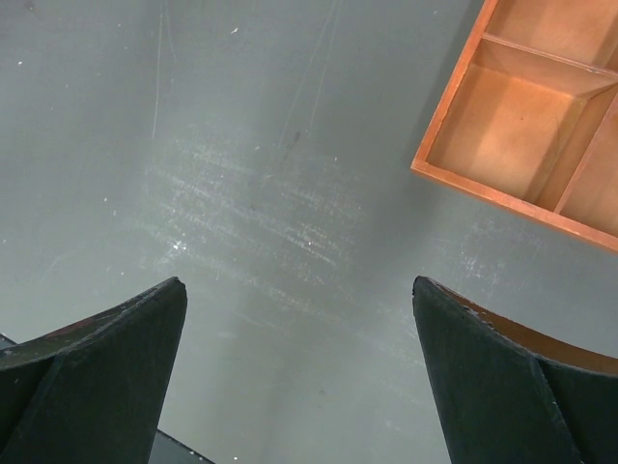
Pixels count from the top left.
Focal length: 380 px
The fingertips would come level with the wooden tray at [542, 126] after a forward move of 14.3 cm.
Centering the tool tip on the wooden tray at [542, 126] calls for a sideways translation of 16.6 cm right.
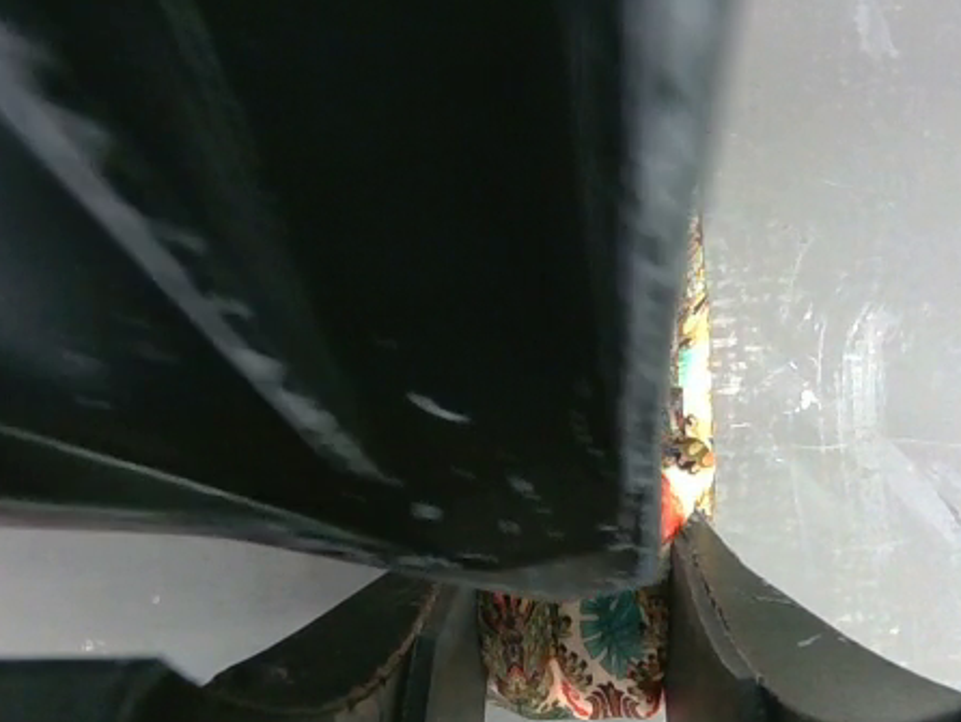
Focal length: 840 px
Centering the tool tip on the fabric at [580, 664] calls for a sideways translation of 0.1 cm right.
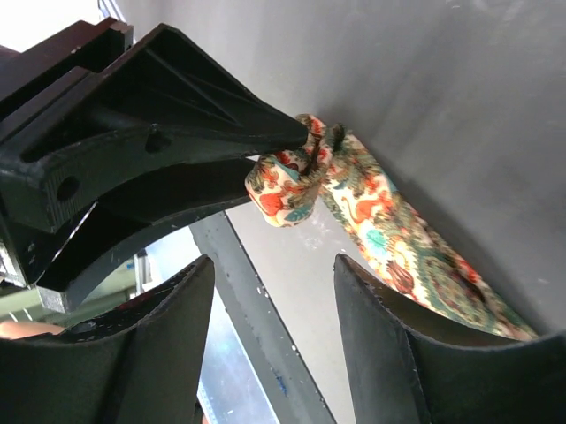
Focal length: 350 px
Centering the tool tip on the coil at [285, 187] calls for a sideways translation of 0.5 cm right.
